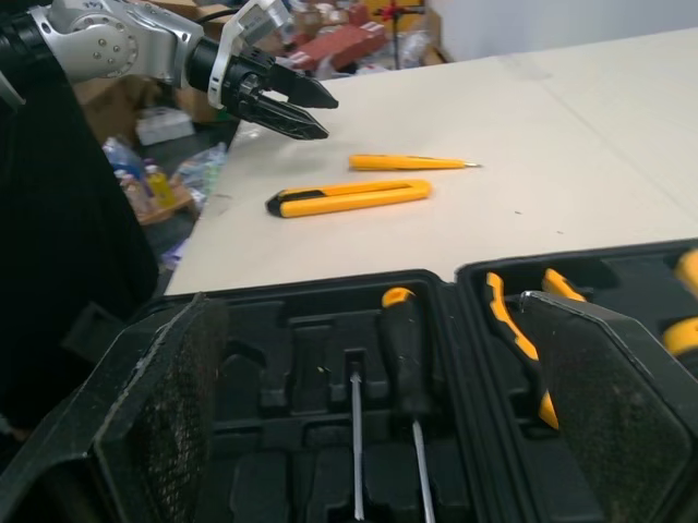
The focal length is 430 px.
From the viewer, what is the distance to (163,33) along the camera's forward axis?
0.357 m

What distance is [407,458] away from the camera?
0.595ft

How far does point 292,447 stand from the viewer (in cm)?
19.9

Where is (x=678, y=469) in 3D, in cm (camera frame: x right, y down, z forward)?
(4.4, 2.7, 5.5)

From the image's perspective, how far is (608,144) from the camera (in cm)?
39.9

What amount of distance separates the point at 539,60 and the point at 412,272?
0.512m

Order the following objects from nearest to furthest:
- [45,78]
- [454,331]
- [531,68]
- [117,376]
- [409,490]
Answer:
[117,376]
[409,490]
[454,331]
[45,78]
[531,68]

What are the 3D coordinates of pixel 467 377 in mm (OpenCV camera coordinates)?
(57, 53, 199)

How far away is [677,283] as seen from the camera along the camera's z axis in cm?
22.3

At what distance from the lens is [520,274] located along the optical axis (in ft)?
0.809

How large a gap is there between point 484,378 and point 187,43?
1.183ft

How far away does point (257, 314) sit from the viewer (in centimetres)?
25.7

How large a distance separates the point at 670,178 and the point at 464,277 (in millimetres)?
235

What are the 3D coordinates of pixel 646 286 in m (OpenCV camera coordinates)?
(0.160, 0.011, 0.225)

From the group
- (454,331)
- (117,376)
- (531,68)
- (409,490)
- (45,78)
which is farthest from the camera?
(531,68)

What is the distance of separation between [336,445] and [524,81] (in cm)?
52.6

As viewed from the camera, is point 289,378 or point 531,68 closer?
point 289,378

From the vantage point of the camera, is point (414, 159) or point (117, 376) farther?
point (414, 159)

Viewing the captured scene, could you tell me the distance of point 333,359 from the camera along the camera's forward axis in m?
0.228

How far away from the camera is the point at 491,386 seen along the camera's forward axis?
0.629ft

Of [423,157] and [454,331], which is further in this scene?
[423,157]

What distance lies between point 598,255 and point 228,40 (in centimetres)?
34.2

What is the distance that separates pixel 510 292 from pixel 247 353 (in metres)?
0.156
